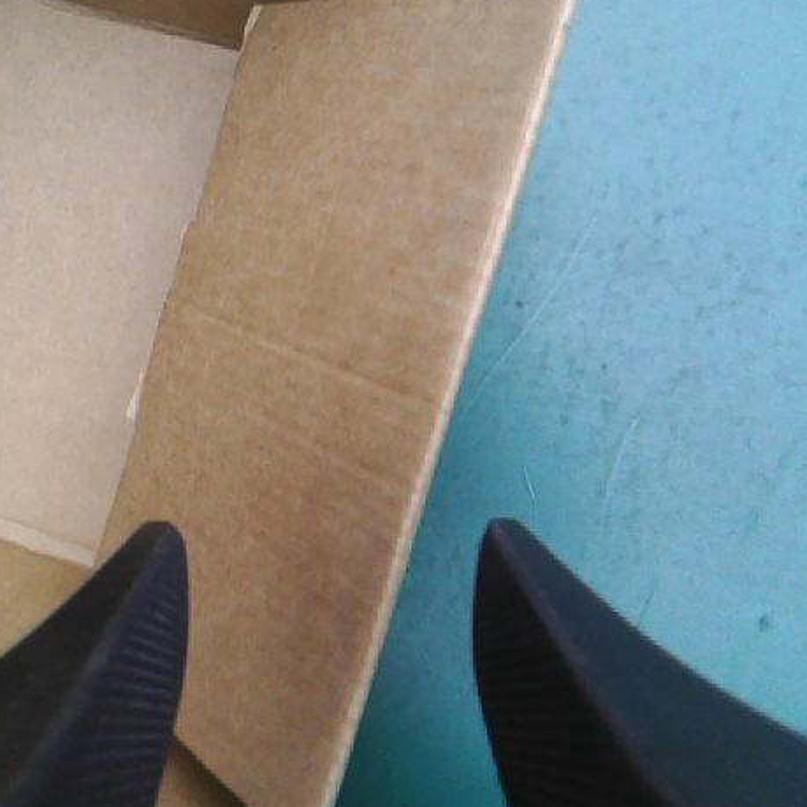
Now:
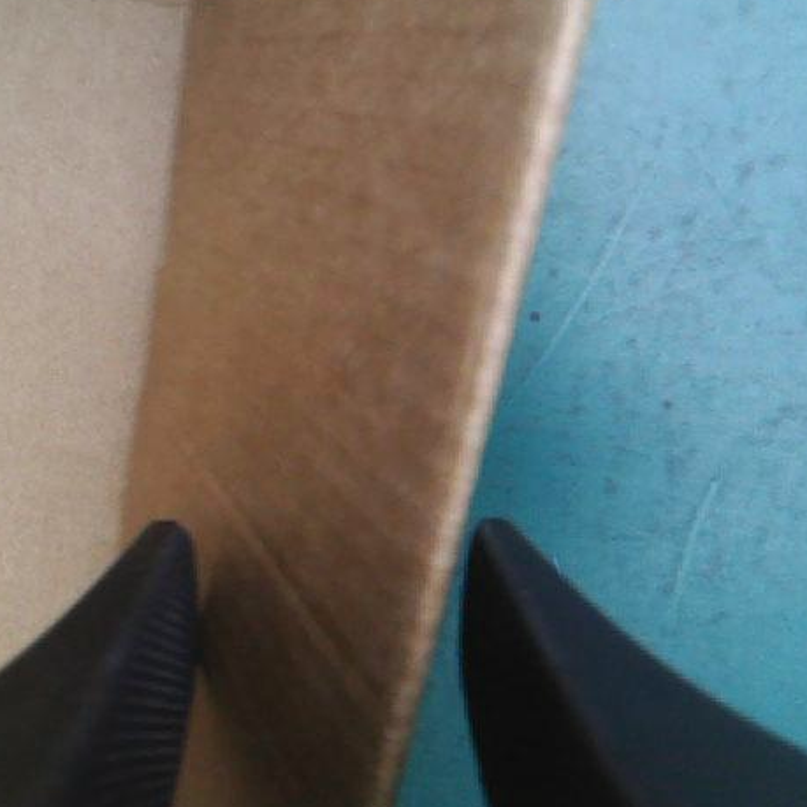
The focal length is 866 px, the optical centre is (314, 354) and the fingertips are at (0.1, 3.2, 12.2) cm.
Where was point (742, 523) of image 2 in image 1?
[652, 447]
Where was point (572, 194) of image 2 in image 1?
[547, 225]
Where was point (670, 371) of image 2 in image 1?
[607, 344]
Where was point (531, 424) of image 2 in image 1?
[512, 376]
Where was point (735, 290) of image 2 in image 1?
[651, 293]
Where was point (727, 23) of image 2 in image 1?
[650, 124]
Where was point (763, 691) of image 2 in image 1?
[665, 567]
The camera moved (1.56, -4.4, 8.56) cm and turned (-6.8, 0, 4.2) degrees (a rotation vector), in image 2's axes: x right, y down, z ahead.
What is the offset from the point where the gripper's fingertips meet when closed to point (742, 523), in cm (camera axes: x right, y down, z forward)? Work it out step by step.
Same point in image 1: (652, 447)
Lens distortion: small
Corrected for the turn = (652, 447) rotated by (6.8, 0, -4.2) degrees = (653, 319)
Parallax in y = 319 - 523 = -204 px
Pixels from centre = 319 - 354 = -35 px
Depth = (focal length × move down - pixels from centre × move ahead) / parallax = (866 × (-4.4) - (-35) × 8.56) / (-204) = (-3810.4 - (-299.6)) / (-204) = -3510.8 / (-204) = 17.2 cm
Right of the camera = (x - centre x) × depth / focal length = (742 - 314) × 17.2 / 866 = 8.5 cm
Down from the camera = (y - centre y) × depth / focal length = (523 - 354) × 17.2 / 866 = 3.4 cm
Offset = (right, down, depth) - fingertips = (8.5, 3.4, 17.2) - (0.1, 3.2, 12.2) = (8.4, 0.2, 5.0) cm
Would closing now pinch that exact spot? no
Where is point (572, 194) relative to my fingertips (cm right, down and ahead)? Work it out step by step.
Same point in image 1: (547, 225)
Lens distortion: small
Corrected for the turn = (547, 225) rotated by (6.8, 0, -4.2) degrees = (539, 100)
Parallax in y = 100 - 194 = -94 px
Pixels from centre = 100 - 354 = -254 px
Depth = (focal length × move down - pixels from centre × move ahead) / parallax = (866 × (-4.4) - (-254) × 8.56) / (-94) = (-3810.4 - (-2174.24)) / (-94) = -1636.16 / (-94) = 17.4 cm
Right of the camera = (x - centre x) × depth / focal length = (572 - 314) × 17.4 / 866 = 5.2 cm
Down from the camera = (y - centre y) × depth / focal length = (194 - 354) × 17.4 / 866 = -3.2 cm
Offset = (right, down, depth) - fingertips = (5.2, -3.2, 17.4) - (0.1, 3.2, 12.2) = (5.1, -6.4, 5.2) cm
Would closing now pinch that exact spot? no
